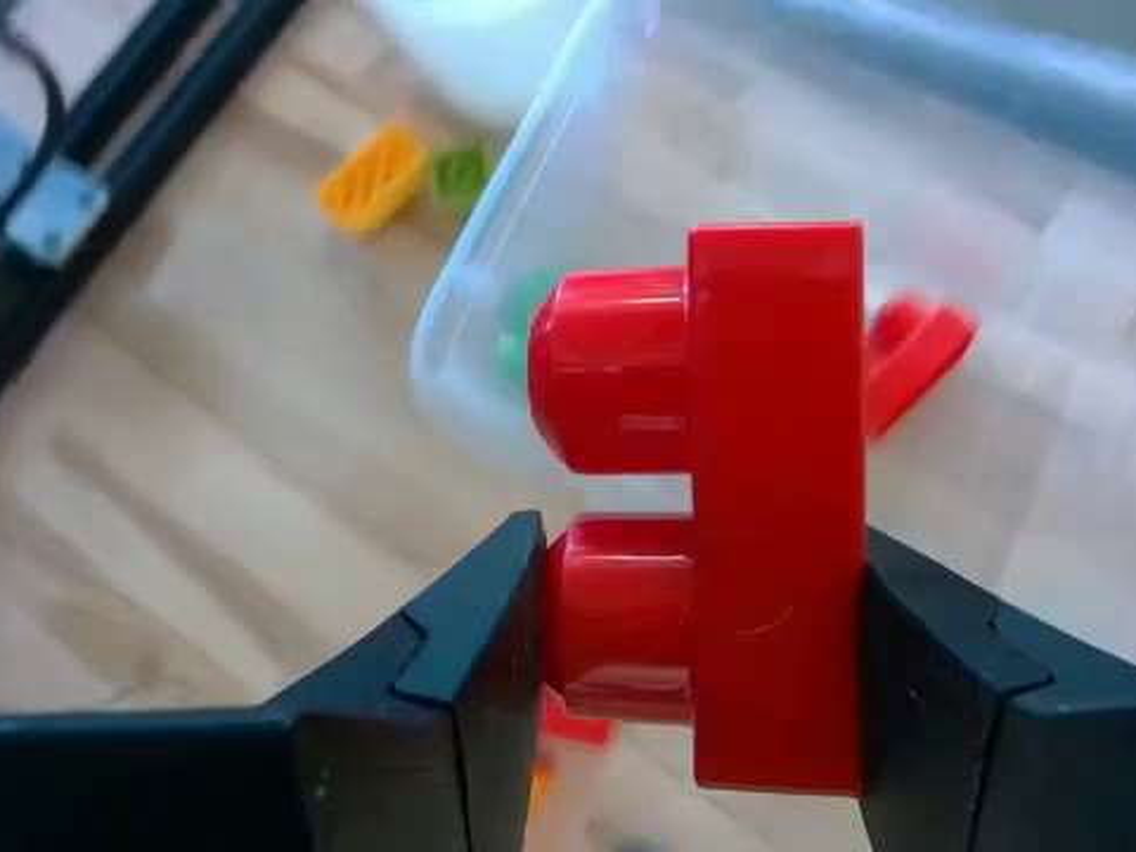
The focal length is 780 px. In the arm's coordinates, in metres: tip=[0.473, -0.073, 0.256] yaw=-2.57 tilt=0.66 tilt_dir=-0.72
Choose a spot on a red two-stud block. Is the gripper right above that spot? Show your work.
Red two-stud block: pixel (720, 493)
Going straight down, the gripper lands at: (694, 557)
Gap right in the picture ~ 0.005 m
Gap up in the picture ~ 0.005 m
Picture right, in the arm's axes = (cos(yaw), sin(yaw)) = (cos(-2.57), sin(-2.57)) = (-0.841, -0.541)
Picture up, in the arm's axes = (-sin(yaw), cos(yaw)) = (0.541, -0.841)
Move = gap right * picture right + gap up * picture up = 0.005 * (-0.841, -0.541) + 0.005 * (0.541, -0.841) = (-0.001, -0.007) m
Target = tip + move = (0.473, -0.073) + (-0.001, -0.007) = (0.472, -0.080) m
Length of the move = sqrt((-0.001)**2 + (-0.007)**2) = 0.007 m
Lined up (within 0.02 m)? 0.007 < 0.02, so yes
